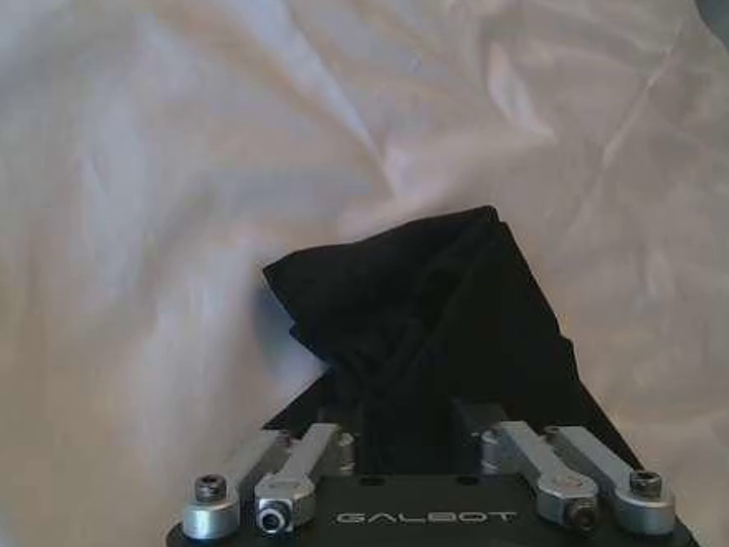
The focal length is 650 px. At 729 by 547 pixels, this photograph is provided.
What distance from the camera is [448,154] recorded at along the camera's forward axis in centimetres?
35.3

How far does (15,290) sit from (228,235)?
76 mm

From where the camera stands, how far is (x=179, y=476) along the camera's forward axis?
0.193m

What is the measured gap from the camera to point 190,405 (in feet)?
0.670

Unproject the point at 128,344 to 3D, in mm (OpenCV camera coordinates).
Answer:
(-71, 22, 198)

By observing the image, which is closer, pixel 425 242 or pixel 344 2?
pixel 425 242

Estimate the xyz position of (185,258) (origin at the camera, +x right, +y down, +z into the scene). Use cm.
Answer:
(-6.1, -0.5, 22.3)

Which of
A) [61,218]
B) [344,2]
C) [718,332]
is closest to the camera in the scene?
[61,218]

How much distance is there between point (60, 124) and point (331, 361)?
0.395ft

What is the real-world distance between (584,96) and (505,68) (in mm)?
132

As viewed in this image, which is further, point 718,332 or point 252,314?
point 718,332

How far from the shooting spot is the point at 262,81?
0.909 feet

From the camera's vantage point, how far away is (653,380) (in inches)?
16.77

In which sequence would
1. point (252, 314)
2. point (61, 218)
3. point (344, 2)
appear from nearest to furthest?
point (61, 218) < point (252, 314) < point (344, 2)

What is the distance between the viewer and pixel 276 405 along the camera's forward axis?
22.8 centimetres

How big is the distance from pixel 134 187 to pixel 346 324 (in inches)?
3.48

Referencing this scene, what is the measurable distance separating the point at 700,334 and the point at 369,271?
381 millimetres

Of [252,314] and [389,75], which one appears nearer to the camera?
[252,314]

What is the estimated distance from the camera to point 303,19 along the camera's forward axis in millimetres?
312

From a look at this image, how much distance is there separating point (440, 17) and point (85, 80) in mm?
255

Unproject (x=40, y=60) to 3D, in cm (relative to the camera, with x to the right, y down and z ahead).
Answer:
(-10.4, -6.8, 20.8)

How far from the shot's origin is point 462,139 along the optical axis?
36.7 cm

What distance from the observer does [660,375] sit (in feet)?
1.433
